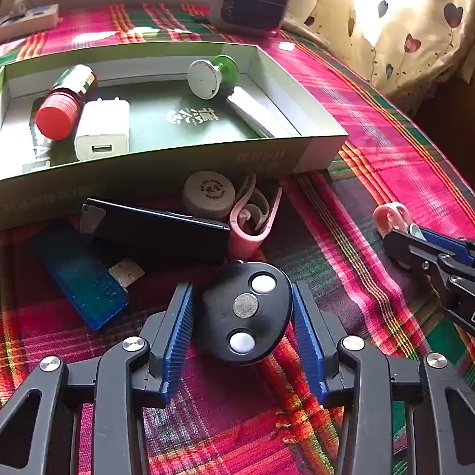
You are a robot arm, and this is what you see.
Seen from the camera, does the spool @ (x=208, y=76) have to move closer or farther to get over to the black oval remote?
closer
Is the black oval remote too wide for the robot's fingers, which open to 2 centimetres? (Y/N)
Y
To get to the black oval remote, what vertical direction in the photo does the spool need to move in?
down
